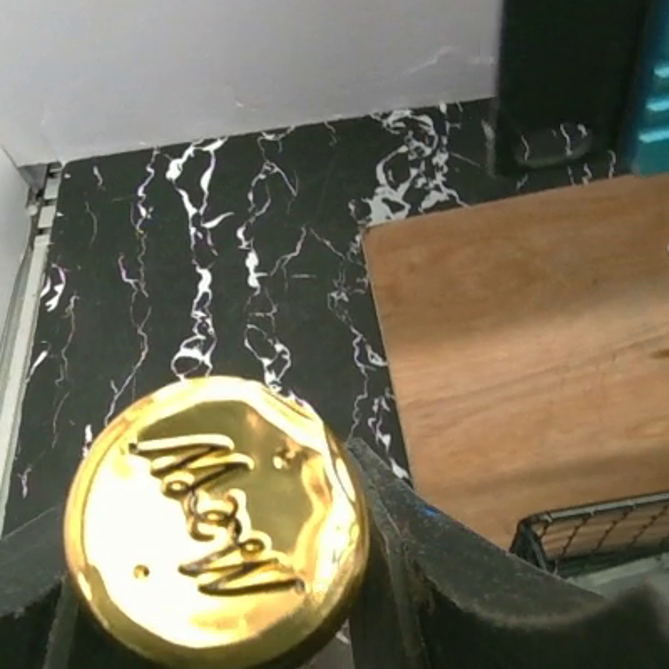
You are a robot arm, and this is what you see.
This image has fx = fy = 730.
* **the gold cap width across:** 3.5 cm
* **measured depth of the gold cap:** 8.6 cm
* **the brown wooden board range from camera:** 38.1 cm
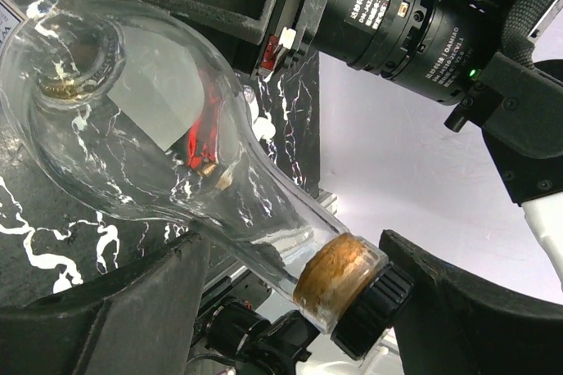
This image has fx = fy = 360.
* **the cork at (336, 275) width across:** 1.5 cm
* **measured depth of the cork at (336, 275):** 9.4 cm
